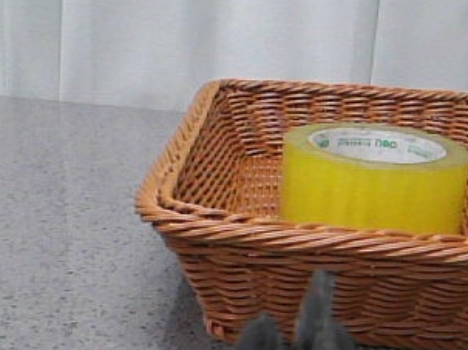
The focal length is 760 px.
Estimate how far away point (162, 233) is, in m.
0.293
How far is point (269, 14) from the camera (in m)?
0.752
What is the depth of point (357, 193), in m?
0.403
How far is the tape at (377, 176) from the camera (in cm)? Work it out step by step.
True size ≈ 10.3 cm
Opposite edges: (283, 169), (466, 185)
Size in the image = √((466 − 283)² + (185 − 169)²) = 184 px
Distance = focal length × true size ÷ size in the image = 760 × 10.3 ÷ 184 = 42.5 cm
